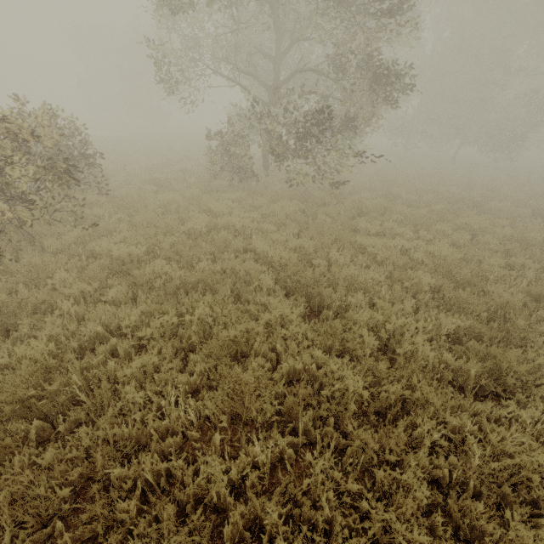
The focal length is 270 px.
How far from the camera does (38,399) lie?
3020 millimetres

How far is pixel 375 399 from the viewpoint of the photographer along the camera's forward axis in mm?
3617

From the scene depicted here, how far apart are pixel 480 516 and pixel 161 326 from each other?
437 centimetres

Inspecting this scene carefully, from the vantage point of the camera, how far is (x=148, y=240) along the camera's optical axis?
21.1 ft

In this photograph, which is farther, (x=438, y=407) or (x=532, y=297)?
(x=532, y=297)

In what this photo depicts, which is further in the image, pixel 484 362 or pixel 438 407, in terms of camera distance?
pixel 484 362

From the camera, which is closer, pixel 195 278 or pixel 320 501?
pixel 320 501

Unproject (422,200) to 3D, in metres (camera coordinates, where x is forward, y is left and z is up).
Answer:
(12.74, -7.03, 3.36)

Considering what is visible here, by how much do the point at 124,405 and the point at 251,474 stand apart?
178 cm

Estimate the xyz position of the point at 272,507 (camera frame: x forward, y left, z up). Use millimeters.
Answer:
(2416, -4, -2088)

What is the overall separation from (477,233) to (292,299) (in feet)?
26.6

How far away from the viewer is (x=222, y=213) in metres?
8.86

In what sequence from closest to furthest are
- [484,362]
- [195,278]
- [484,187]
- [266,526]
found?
[266,526]
[484,362]
[195,278]
[484,187]

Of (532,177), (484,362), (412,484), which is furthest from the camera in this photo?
(532,177)

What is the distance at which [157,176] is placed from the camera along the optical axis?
13352 millimetres

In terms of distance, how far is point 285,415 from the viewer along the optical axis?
3477 millimetres

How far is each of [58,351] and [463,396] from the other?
18.3 ft

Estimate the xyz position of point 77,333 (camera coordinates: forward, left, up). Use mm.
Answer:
(4176, 2982, -946)

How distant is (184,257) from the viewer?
5.92 m

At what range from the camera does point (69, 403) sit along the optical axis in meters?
3.27

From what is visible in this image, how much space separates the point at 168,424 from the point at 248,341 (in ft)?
5.00

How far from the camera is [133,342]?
400cm

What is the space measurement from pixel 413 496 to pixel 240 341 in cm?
260
